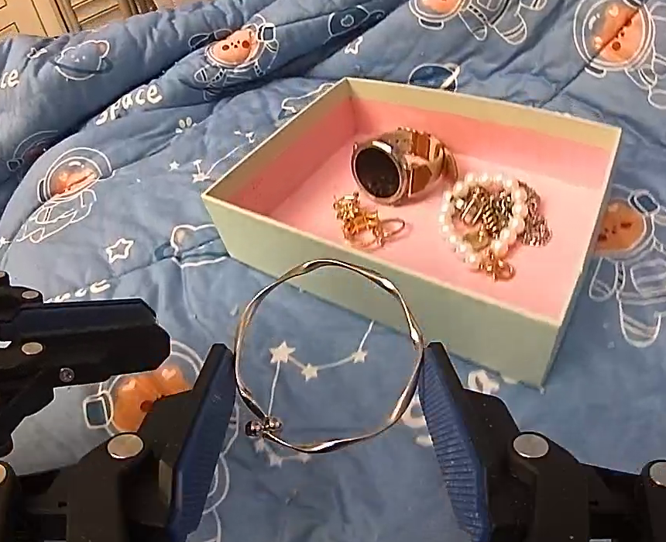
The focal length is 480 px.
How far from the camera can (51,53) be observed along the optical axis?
1.244 ft

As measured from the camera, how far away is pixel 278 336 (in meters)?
0.24

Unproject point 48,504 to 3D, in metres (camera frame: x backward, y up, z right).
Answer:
(-0.066, -0.043, -0.050)

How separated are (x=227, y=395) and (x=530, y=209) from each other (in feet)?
0.68

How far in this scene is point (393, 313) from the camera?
0.22m

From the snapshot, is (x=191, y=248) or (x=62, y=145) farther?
(x=62, y=145)

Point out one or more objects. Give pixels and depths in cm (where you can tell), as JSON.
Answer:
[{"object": "rose-gold watch", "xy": [389, 169], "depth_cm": 28.0}, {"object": "thin silver bangle", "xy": [331, 359]}, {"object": "pearl bracelet", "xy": [489, 219]}]

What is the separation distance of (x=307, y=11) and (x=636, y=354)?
14.46 inches

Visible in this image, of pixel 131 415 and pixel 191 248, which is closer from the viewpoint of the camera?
pixel 131 415

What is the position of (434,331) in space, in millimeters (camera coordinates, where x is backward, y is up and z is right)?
(-212, -28, 46)

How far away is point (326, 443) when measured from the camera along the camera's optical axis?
0.20 m

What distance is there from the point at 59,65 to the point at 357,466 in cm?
42.3

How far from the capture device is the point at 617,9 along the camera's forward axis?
10.44 inches

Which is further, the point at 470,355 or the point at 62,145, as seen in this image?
the point at 62,145

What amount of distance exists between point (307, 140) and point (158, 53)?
205 mm

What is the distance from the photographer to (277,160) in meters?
0.30

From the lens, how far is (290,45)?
393 millimetres

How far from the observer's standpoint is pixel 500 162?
0.980 ft
